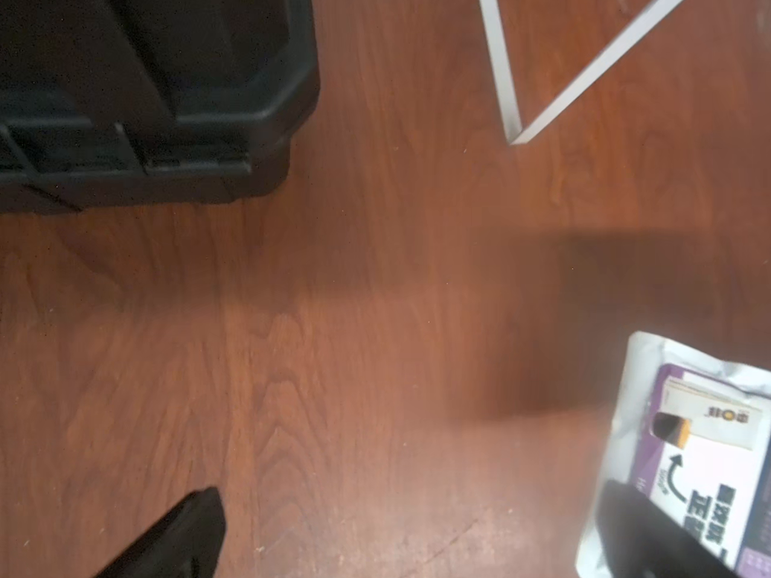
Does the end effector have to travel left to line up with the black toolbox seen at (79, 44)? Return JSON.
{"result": true}
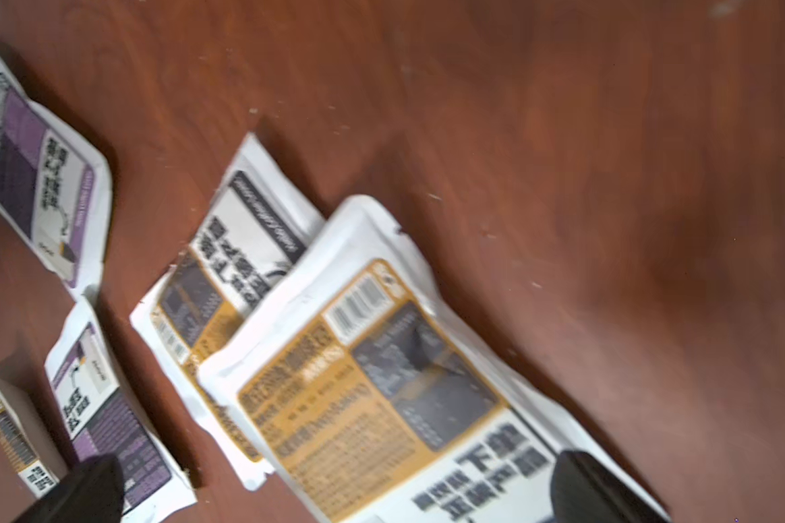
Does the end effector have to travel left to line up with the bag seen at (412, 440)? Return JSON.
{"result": false}
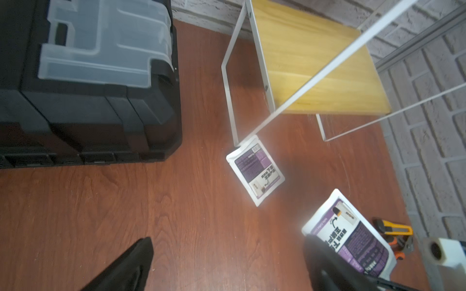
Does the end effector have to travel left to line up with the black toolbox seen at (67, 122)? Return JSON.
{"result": true}
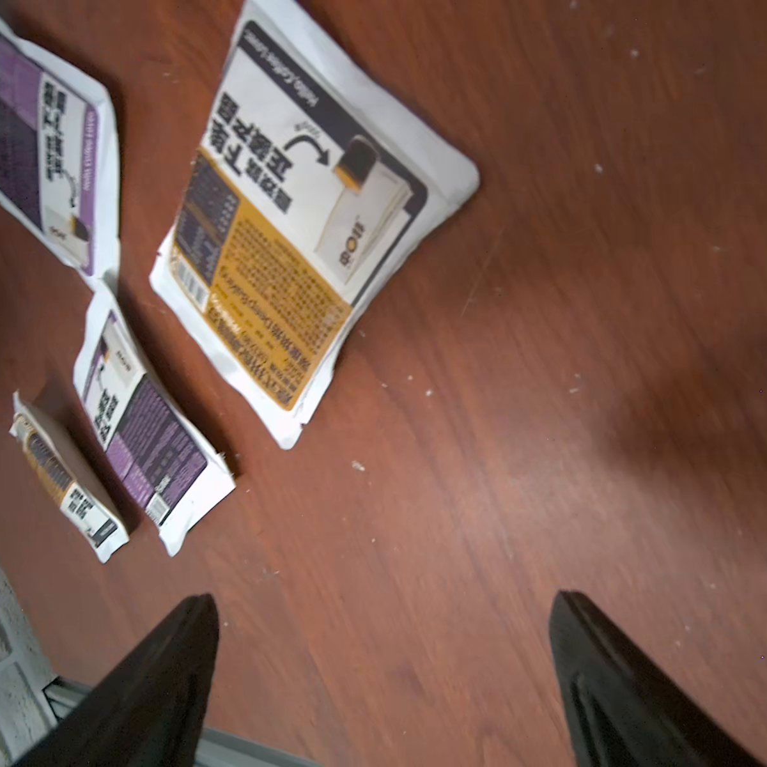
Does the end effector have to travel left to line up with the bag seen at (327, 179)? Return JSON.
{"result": true}
